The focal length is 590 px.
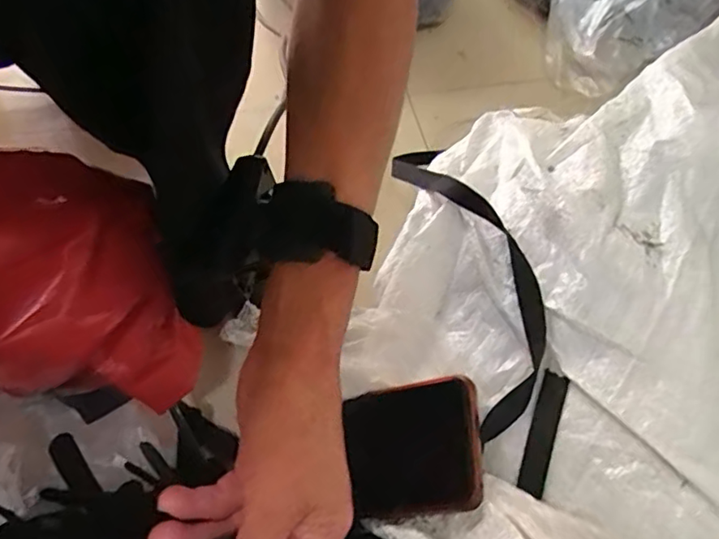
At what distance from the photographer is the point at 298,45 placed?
0.266 m

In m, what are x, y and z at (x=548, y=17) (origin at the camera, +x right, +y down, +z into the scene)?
(0.238, -0.317, 0.738)

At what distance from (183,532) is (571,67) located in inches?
25.40

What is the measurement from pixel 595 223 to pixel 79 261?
29.8 centimetres

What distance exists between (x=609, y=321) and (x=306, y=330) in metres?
0.187

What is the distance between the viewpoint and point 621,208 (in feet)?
1.233

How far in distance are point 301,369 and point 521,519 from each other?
15.1 centimetres

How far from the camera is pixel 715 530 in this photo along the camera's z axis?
10.77 inches

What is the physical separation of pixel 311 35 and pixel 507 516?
257 millimetres

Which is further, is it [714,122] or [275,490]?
[714,122]

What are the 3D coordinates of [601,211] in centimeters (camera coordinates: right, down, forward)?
(15.3, -3.7, 37.0)

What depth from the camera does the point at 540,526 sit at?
29.6cm

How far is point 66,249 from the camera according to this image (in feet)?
0.982

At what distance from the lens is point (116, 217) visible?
0.328m

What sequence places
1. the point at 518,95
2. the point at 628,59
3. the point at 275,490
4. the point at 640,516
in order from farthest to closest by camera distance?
the point at 518,95
the point at 628,59
the point at 640,516
the point at 275,490

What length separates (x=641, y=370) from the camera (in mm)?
318

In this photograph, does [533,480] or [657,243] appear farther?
[657,243]

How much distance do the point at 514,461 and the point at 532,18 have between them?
2.044 feet

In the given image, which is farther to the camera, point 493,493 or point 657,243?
point 657,243

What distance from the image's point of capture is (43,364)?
1.111 ft

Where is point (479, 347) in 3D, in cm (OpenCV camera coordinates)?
(7.6, 4.9, 37.4)

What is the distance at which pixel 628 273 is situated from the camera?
0.344 metres

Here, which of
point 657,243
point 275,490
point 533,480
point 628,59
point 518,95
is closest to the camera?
point 275,490
